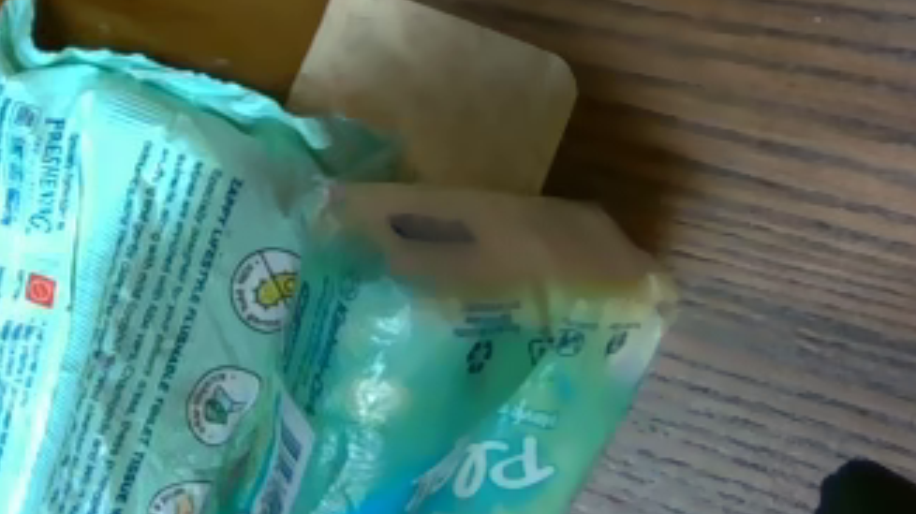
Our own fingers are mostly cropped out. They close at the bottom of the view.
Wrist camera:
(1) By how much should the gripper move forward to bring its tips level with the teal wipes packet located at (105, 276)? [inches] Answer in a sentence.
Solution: Along the tool axis, the teal wipes packet located at (105, 276) sits beyond the tool tip by 2.0 in.
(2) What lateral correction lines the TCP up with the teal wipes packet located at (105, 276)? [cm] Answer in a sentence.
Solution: Relative to the jaws, the side-to-side position of the teal wipes packet located at (105, 276) is 4.3 cm left.
